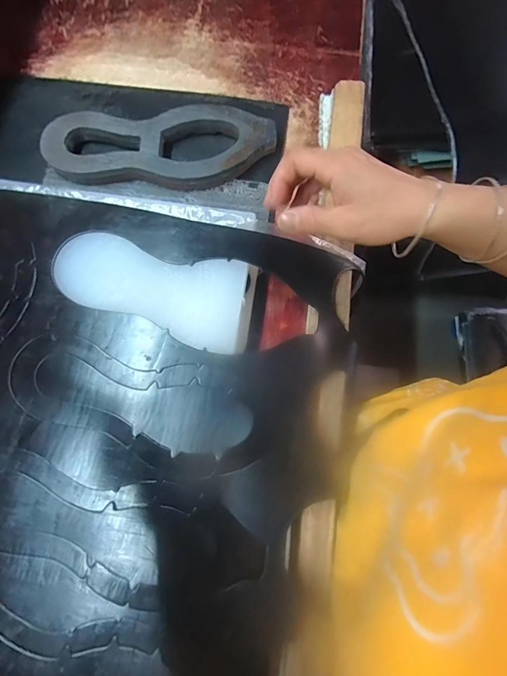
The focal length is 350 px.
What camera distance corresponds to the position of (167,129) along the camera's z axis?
39.0cm

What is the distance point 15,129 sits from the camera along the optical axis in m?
0.416

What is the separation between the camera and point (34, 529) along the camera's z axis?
275mm

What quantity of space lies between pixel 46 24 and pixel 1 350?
450mm

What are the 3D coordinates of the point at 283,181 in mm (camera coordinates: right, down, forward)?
(22, -117, 266)

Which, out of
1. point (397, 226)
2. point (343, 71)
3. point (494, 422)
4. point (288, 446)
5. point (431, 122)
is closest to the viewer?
point (494, 422)

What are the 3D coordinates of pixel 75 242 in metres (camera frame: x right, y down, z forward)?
(-0.167, -0.090, 0.332)

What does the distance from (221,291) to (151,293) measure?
64mm

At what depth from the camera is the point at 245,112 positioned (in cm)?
39.5

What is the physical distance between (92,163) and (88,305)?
0.554 ft

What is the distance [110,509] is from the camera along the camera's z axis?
278 millimetres

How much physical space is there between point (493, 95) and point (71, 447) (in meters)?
0.943

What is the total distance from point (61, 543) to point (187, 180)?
1.161 ft

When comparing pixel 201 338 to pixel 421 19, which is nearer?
pixel 201 338

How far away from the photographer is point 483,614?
14.6 centimetres

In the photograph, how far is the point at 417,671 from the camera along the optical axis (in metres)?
0.154

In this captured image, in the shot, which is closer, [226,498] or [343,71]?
[226,498]

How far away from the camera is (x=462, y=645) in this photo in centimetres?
14.6

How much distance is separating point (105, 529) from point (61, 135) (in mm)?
394

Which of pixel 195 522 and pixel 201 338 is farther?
pixel 201 338

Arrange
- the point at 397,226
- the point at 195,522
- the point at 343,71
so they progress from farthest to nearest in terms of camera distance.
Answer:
the point at 343,71
the point at 195,522
the point at 397,226

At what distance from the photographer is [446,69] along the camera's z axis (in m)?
0.697

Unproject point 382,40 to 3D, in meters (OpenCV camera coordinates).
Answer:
(0.276, -0.635, 0.756)
